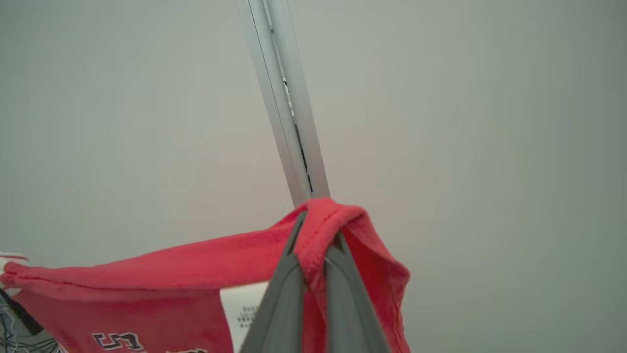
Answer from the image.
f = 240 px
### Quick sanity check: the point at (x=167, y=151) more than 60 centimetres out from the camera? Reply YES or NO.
NO.

